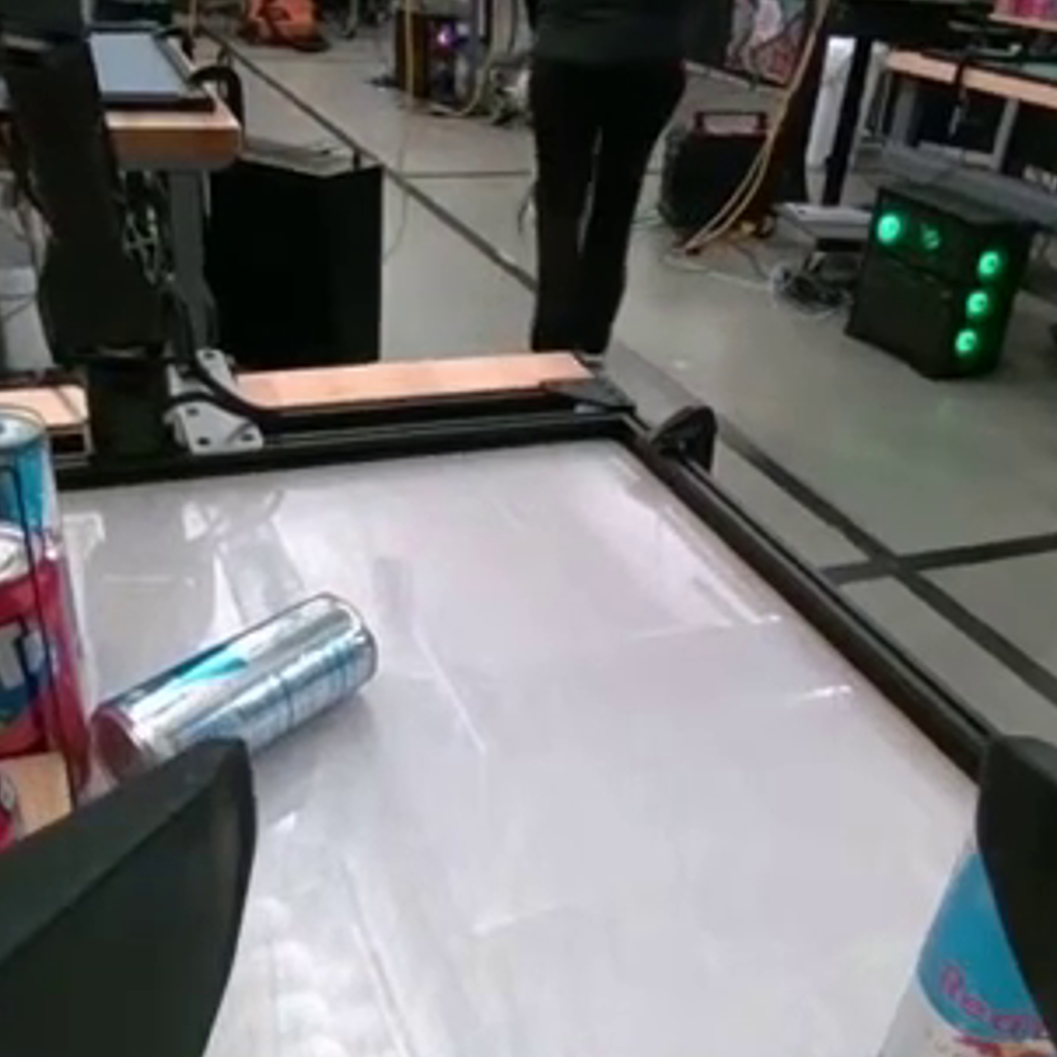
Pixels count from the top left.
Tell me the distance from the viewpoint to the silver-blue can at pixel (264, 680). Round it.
About 52 cm.
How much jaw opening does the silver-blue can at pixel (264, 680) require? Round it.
About 5 cm.
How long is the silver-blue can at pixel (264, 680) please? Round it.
About 14 cm.
